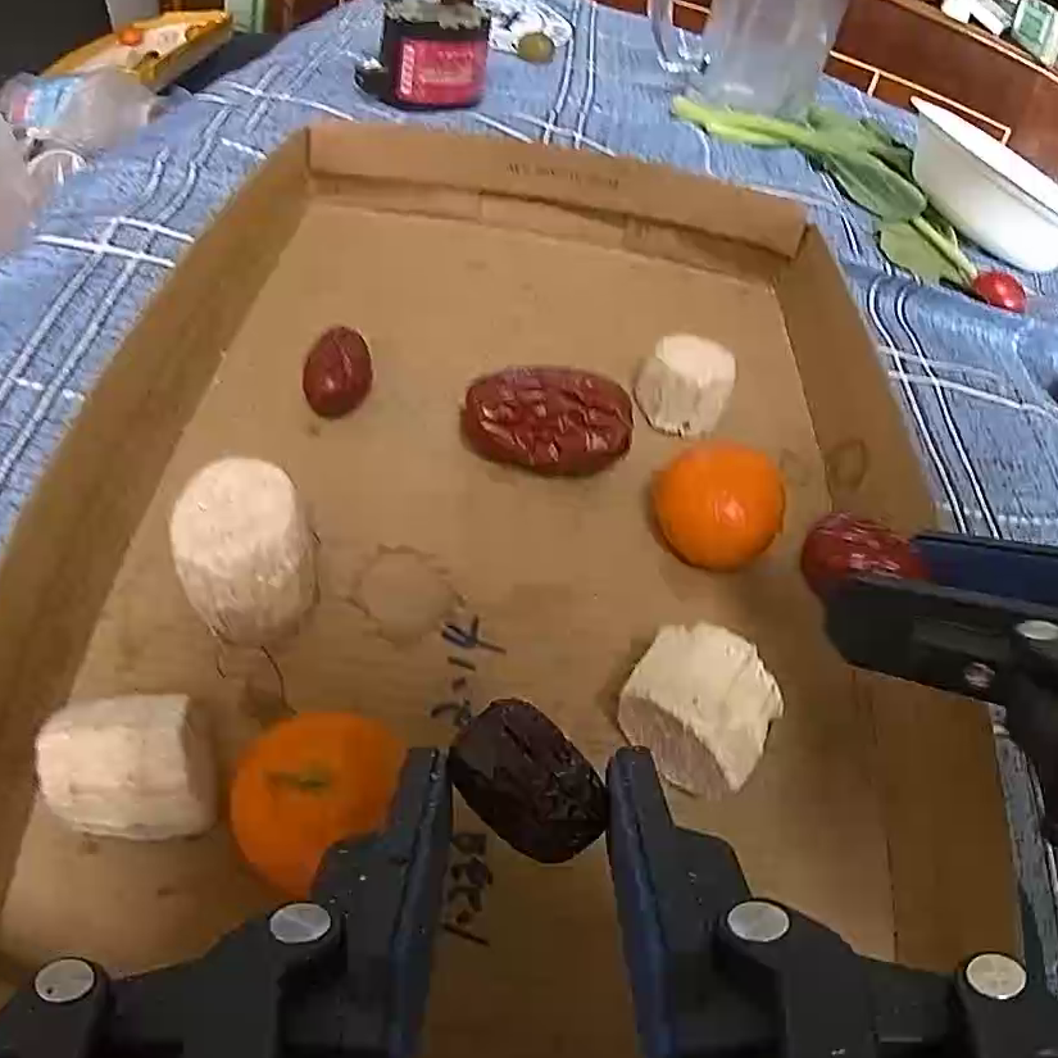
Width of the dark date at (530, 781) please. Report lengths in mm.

approx. 18mm

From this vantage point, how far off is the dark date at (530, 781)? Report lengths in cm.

approx. 11.2cm

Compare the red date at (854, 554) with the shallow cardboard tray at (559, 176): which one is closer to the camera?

the red date

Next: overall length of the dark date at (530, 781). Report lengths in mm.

approx. 27mm

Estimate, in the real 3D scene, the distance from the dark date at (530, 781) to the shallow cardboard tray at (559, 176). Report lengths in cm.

approx. 24.2cm

